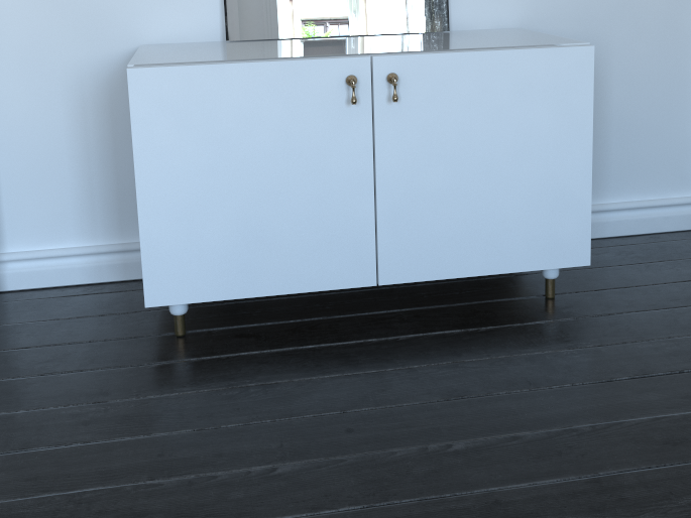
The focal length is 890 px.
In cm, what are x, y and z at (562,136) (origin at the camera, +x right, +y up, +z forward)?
(58, 32, 234)

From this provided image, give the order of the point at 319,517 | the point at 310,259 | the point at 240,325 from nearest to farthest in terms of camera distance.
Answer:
the point at 319,517
the point at 310,259
the point at 240,325

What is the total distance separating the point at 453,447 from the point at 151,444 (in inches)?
24.4

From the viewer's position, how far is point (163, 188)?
7.27 feet

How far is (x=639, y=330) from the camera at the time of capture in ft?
7.74

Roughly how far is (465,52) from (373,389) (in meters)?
0.86

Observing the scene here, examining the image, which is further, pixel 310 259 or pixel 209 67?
pixel 310 259

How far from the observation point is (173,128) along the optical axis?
217cm

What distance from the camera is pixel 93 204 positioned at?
9.06 ft

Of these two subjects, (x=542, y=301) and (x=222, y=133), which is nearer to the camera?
(x=222, y=133)

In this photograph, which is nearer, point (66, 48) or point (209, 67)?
point (209, 67)

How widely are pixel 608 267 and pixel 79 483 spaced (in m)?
1.70

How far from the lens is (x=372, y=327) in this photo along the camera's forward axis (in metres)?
2.44

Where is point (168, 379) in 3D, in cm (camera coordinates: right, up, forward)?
(-42, -28, 221)

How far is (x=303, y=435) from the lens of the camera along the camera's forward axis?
1.94 meters

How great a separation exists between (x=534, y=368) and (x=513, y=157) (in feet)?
1.79

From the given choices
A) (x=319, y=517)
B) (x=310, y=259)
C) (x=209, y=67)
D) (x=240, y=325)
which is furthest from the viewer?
(x=240, y=325)

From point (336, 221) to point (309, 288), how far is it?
0.19m

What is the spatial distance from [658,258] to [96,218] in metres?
1.78

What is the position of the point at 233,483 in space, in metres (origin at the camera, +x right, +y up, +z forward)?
(-0.21, -0.42, 1.79)

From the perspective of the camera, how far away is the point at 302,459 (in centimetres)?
186

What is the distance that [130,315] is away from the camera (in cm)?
258

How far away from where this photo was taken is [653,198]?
307 centimetres
